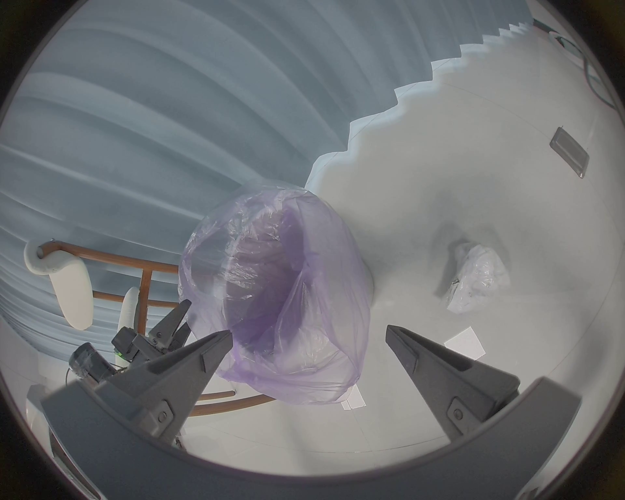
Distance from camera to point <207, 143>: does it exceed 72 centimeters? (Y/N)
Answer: N.
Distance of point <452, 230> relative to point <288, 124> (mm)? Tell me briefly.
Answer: From point <288, 124> to point <452, 230> it is 479 millimeters.
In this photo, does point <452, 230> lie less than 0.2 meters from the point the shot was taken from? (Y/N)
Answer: N.
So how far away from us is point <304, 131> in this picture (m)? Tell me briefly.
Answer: Point <304, 131> appears at a camera distance of 0.424 meters.
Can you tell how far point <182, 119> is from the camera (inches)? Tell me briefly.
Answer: In this image, the depth of point <182, 119> is roughly 9.4 inches.
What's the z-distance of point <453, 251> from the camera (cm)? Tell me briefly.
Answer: Along the camera's viewing axis, point <453, 251> is 25.9 centimeters out.
